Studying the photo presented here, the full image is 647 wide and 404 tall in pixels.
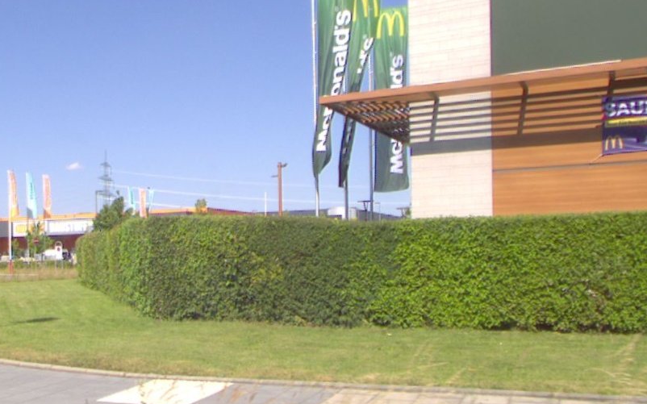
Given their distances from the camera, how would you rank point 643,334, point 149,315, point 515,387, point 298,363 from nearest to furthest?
point 515,387, point 298,363, point 643,334, point 149,315

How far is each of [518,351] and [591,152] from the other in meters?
7.96

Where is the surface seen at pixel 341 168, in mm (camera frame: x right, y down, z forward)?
(506, -1039, 27773)

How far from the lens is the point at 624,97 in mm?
16223

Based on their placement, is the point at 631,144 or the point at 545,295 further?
the point at 631,144

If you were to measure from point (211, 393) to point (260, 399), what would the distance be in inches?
20.6

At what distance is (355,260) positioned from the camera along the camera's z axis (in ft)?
37.7

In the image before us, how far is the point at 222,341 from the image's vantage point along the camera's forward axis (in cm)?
1028

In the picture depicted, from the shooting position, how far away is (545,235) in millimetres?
10614

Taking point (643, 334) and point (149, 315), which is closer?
point (643, 334)

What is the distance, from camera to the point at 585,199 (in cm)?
1635

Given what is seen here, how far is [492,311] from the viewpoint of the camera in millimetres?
10864

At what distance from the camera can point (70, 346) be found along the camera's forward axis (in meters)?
9.67

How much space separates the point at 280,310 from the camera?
39.4ft

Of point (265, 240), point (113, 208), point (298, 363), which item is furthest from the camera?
point (113, 208)

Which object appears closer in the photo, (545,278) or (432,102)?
(545,278)

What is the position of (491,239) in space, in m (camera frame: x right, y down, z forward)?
(2.07, 0.49, 10.82)

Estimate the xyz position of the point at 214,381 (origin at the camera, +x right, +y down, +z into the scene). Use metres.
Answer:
(-1.06, 1.68, 7.62)

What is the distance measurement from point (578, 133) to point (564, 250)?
6.39 metres

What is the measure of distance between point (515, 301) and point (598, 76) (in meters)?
6.53

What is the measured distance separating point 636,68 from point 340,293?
23.1 feet

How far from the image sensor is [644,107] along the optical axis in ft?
52.9

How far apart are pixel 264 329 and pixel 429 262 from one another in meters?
2.45
